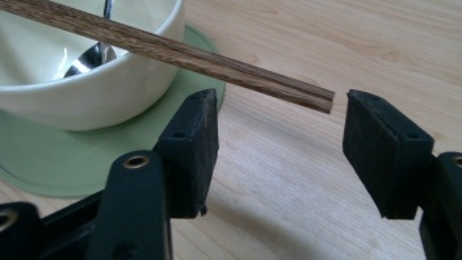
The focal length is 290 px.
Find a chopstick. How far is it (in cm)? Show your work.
Location: (147, 45)
Edge pixels: (151, 58), (158, 36)
Apparent size = √((158 - 151)² + (58 - 36)²) = 23 px
Physical size ≈ 1.0 cm
Depth = focal length × physical size / apparent size = 290 × 1.0 / 23 = 12.6 cm
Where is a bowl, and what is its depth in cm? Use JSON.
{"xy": [29, 51], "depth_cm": 17.9}
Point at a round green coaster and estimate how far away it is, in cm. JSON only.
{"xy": [53, 160], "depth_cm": 16.2}
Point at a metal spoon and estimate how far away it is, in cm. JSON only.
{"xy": [99, 54], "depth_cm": 17.6}
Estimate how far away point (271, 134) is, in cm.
17.7
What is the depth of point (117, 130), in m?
0.174
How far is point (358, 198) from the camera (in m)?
0.153
